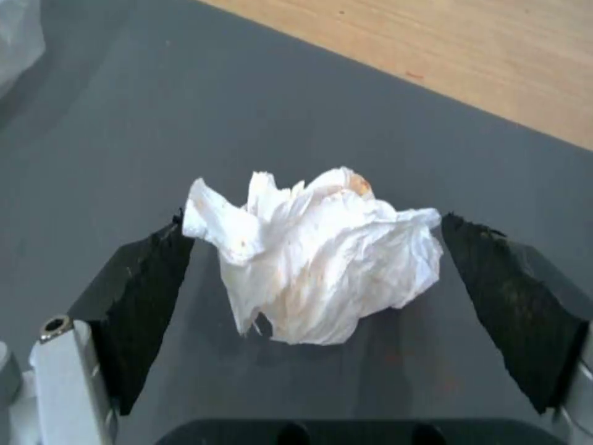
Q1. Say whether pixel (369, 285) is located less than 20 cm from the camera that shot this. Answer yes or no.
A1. yes

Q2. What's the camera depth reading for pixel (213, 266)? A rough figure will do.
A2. 13 cm

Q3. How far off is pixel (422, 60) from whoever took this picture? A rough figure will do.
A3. 22 cm

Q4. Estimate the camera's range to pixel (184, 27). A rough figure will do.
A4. 18 cm

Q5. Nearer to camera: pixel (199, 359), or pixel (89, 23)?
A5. pixel (199, 359)

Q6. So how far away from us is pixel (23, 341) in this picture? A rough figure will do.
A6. 11 cm

